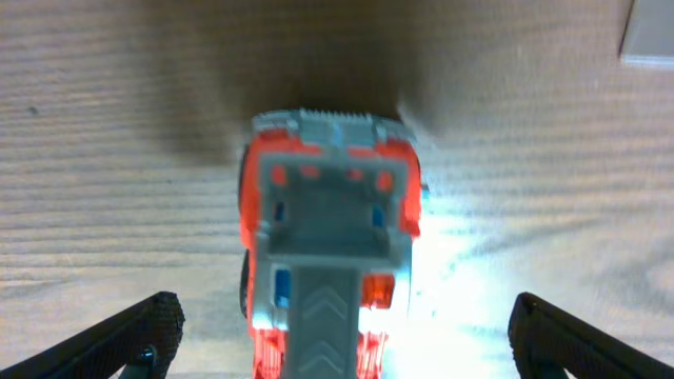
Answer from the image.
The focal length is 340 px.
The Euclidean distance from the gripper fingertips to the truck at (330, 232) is two centimetres.
